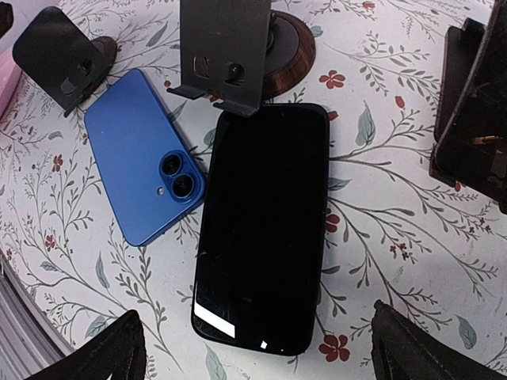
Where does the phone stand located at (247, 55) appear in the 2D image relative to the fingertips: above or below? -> Above.
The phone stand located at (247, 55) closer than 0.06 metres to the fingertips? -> No.
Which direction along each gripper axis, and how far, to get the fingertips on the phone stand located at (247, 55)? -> Left 0.005 metres, up 0.096 metres, forward 0.100 metres.
